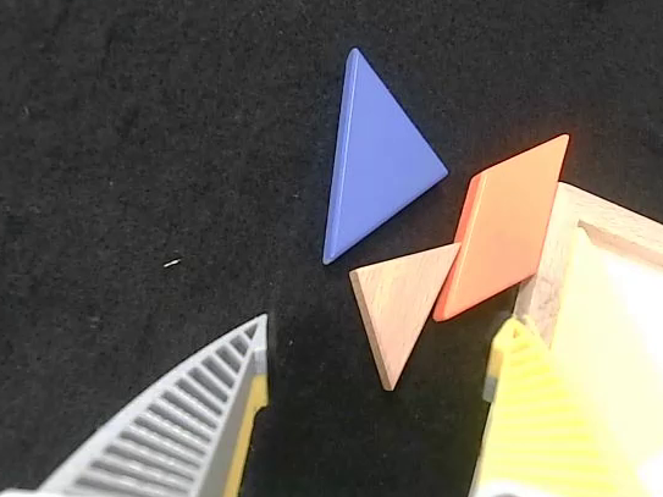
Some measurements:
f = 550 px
The range from the camera to the small wooden triangle at (404, 309) is 163 millimeters.
The spot at (5, 20) sits 151 millimeters from the camera.
The z-distance from the camera to the spot at (10, 402) is 134 millimeters.
The distance between the lens and the spot at (36, 489) is 132 millimeters.
In this image, the depth of the spot at (77, 171) is roughly 149 millimeters.
From the lens, the spot at (56, 454) is about 135 millimeters away.
